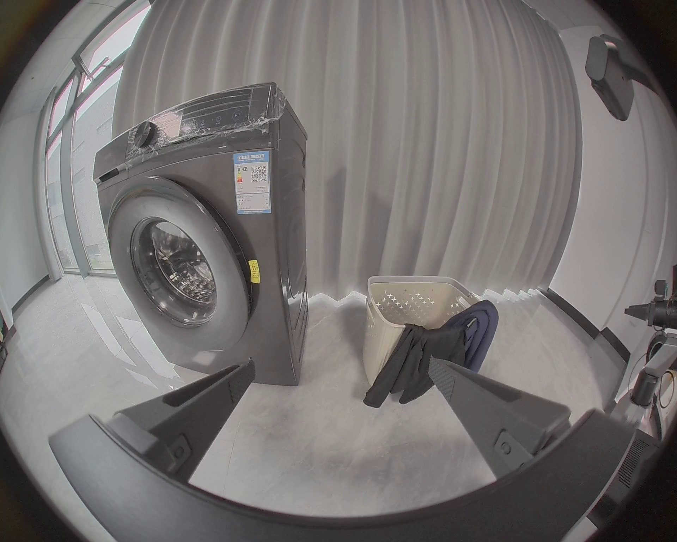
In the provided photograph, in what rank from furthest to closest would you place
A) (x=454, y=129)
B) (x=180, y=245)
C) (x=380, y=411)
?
(x=454, y=129) > (x=380, y=411) > (x=180, y=245)

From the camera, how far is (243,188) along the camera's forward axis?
297 millimetres

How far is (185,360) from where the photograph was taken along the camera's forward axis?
21.63 inches

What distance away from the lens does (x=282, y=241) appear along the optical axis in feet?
1.25

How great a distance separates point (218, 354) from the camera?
20.07 inches

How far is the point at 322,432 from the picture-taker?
466 mm

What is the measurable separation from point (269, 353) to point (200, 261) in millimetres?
322

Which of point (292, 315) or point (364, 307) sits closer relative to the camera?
point (292, 315)

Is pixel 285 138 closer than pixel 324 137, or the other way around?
pixel 285 138

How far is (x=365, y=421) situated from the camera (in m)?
0.50

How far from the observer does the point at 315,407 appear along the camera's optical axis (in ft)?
1.79

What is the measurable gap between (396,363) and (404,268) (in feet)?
2.23

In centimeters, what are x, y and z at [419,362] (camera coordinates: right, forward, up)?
(21.5, 43.6, -24.5)

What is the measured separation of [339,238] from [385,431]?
83.2cm

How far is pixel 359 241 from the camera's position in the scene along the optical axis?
1015 millimetres

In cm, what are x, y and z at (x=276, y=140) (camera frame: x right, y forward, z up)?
(-10.9, 27.5, 23.1)

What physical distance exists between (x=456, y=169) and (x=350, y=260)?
767 mm

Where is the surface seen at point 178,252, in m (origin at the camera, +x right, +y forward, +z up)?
(-0.445, 0.413, 0.049)

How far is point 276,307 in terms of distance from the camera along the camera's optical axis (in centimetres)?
42.0

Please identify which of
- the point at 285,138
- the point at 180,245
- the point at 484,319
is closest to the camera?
the point at 285,138

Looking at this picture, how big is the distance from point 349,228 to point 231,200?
66.4cm

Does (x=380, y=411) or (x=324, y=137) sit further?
(x=324, y=137)

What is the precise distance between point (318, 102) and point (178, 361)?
1277 millimetres
